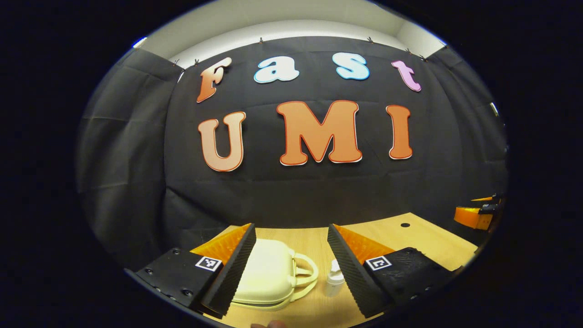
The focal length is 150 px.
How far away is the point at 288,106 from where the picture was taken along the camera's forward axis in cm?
46.7

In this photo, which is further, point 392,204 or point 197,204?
point 197,204

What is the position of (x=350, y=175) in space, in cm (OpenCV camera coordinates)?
(21.4, 3.5, 49.3)

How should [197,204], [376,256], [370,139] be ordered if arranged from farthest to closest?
[197,204] → [370,139] → [376,256]

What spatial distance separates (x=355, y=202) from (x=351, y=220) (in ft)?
0.325

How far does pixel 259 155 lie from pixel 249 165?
0.213ft

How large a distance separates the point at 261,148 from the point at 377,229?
56.1 cm

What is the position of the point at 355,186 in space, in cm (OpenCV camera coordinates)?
(24.0, 8.2, 49.7)

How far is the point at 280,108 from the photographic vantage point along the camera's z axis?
1.557 ft

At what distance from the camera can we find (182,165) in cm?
61.4

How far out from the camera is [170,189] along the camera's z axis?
2.198 feet

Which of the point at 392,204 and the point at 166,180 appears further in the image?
the point at 166,180

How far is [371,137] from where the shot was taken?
0.452 m

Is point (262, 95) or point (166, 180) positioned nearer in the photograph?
point (262, 95)

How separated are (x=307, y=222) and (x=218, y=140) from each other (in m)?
0.534

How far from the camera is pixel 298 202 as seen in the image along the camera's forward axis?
0.547m

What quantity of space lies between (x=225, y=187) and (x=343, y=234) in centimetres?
58.5

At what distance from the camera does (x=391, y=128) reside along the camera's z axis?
430 mm

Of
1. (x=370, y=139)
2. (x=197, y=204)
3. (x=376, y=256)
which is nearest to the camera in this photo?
(x=376, y=256)

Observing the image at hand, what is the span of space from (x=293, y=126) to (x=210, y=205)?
569 millimetres

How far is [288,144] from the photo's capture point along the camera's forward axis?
496mm

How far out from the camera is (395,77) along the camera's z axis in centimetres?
36.9

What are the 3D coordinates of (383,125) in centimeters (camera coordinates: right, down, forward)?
(33.9, -17.0, 43.4)
